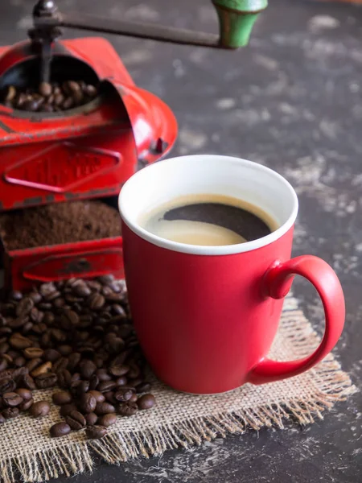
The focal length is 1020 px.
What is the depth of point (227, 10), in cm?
57.0
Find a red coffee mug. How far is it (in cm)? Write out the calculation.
Pixel: (217, 282)
Opposite edges: (180, 157), (248, 381)
Apparent size = sqrt((248 - 180)**2 + (381 - 157)**2) = 234 px
Physical size ~ 11.7 cm
Depth = focal length * physical size / apparent size = 1020 * 11.7 / 234 = 51.0 cm
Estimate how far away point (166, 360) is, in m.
0.53
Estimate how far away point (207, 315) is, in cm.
50.1
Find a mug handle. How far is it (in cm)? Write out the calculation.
Pixel: (330, 305)
Opposite edges: (285, 377), (317, 257)
Apparent size = sqrt((317 - 285)**2 + (377 - 257)**2) = 124 px
Physical size ~ 6.0 cm
Depth = focal length * physical size / apparent size = 1020 * 6.0 / 124 = 49.4 cm
